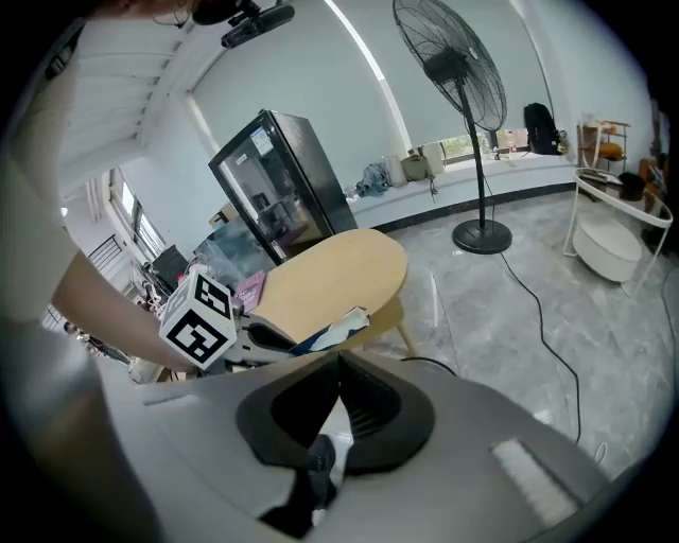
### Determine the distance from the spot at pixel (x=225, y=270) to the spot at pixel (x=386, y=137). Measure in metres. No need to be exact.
1.95

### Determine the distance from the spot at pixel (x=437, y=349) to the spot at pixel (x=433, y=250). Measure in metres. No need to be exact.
0.68

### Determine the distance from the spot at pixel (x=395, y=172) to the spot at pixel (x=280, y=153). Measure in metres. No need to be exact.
0.92

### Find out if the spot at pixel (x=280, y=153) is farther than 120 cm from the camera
Nope

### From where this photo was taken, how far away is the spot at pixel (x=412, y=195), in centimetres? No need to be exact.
117

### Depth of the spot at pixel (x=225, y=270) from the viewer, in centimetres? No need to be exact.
142

